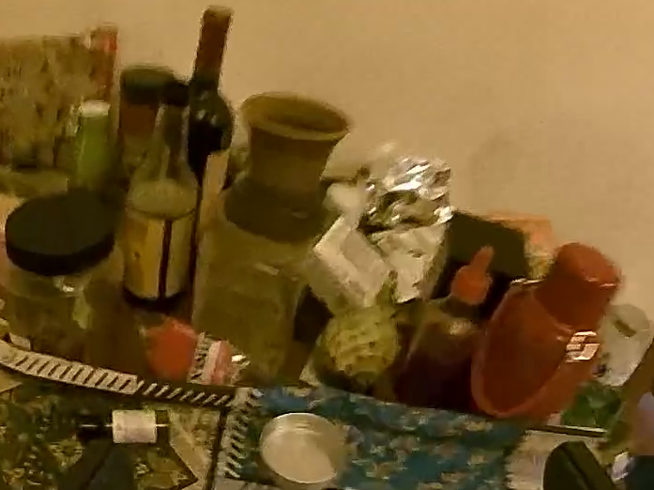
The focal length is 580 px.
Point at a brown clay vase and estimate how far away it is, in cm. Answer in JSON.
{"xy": [293, 150], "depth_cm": 40.1}
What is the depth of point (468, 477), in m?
0.476
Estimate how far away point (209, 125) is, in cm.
50.4
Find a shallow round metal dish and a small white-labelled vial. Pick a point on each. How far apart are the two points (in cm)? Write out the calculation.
Shallow round metal dish: pixel (305, 451), depth ≈ 45.1 cm
Small white-labelled vial: pixel (136, 427), depth ≈ 42.2 cm
Gap in the image plane ≈ 13.3 cm
Depth gap = 45.1 - 42.2 = 2.9 cm
Straight-line distance = √(gap in the image plane² + depth gap²) = √(13.3² + 2.9²) = 13.6 cm
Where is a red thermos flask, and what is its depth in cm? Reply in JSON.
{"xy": [544, 338], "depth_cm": 44.4}
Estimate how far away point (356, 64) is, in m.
0.614
